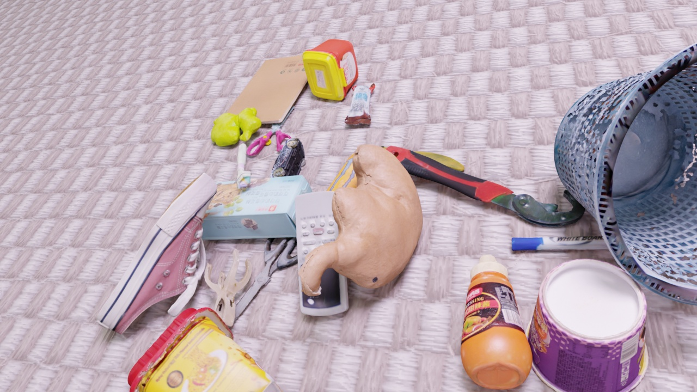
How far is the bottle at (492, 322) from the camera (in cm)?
51.9
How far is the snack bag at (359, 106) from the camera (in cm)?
84.5
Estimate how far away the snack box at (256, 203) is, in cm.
71.2
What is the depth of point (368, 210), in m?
0.54
